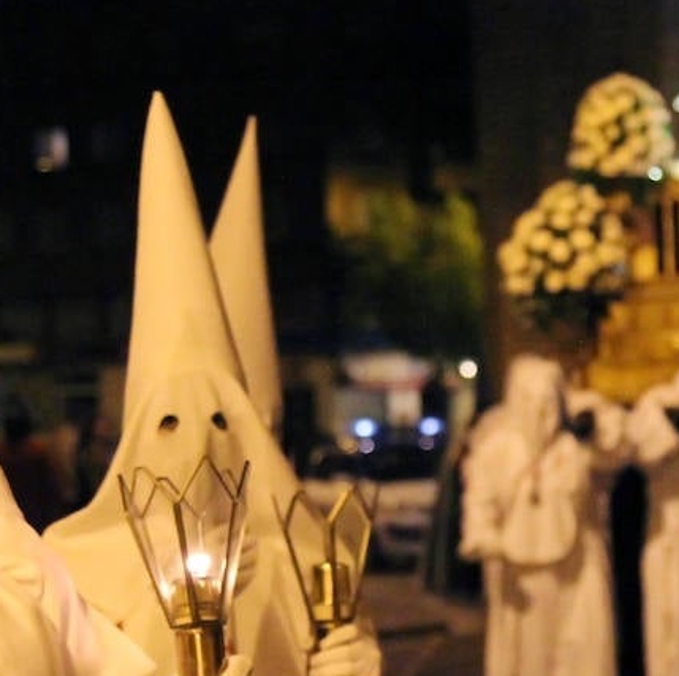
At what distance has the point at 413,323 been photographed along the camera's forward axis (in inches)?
2380

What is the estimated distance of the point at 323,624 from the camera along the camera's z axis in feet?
16.7

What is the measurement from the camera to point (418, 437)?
47.1 metres

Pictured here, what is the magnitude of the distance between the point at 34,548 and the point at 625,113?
1249cm

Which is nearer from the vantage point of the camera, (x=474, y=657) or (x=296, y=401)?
(x=474, y=657)

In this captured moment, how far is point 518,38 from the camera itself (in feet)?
142

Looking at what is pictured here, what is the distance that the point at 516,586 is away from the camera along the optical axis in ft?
48.8

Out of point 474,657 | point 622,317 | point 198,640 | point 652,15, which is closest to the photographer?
point 198,640

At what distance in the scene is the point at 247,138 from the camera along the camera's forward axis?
798 cm

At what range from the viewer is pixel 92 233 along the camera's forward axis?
70105 mm

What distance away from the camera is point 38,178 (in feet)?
229

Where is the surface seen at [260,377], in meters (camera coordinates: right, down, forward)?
(-0.20, 0.10, 7.29)

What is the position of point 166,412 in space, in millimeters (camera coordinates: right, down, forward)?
(-377, 163, 6410)

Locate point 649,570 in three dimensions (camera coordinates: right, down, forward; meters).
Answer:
(1.58, 1.19, 14.85)

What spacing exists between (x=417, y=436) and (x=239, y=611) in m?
43.7

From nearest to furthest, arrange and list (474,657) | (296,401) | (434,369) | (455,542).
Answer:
(474,657) → (455,542) → (296,401) → (434,369)

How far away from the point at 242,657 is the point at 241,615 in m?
1.92

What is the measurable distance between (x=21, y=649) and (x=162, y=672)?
187cm

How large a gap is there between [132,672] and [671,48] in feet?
94.5

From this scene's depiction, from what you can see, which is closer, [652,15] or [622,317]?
[622,317]

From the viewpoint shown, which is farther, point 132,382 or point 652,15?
point 652,15

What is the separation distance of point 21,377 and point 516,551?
49931 millimetres

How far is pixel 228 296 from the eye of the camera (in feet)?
24.6
